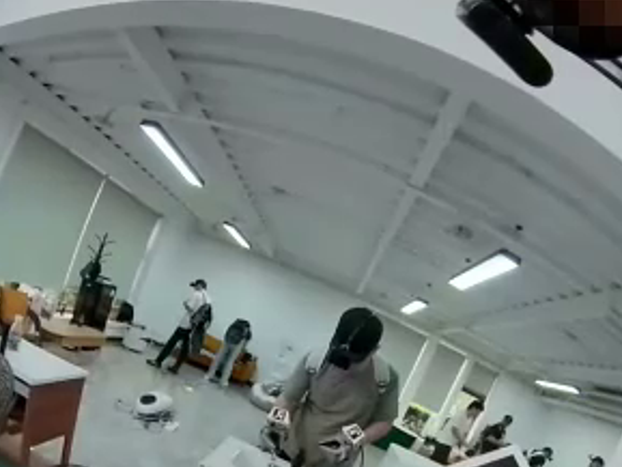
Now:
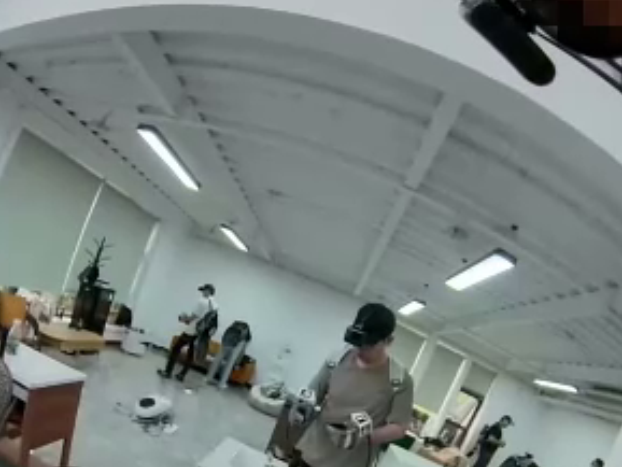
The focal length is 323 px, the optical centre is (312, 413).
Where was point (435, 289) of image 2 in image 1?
[438, 288]
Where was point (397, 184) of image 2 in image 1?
[401, 182]
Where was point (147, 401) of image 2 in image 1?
[148, 398]
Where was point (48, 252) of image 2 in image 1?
[49, 248]
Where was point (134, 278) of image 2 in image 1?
[136, 274]
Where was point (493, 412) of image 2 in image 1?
[495, 412]
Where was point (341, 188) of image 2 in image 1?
[344, 186]
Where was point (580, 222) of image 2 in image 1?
[584, 223]
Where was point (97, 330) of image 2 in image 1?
[99, 326]
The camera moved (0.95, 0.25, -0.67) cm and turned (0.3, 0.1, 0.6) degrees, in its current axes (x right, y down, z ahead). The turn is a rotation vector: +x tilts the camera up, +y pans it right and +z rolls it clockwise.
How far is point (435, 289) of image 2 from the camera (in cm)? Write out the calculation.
Match in image 1: (438, 288)
Lens distortion: too large to triangulate
Depth by eye ≈ 410.6 cm
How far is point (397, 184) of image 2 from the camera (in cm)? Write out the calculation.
Match in image 1: (401, 182)
Lens distortion: too large to triangulate
Depth by eye ≈ 202.5 cm
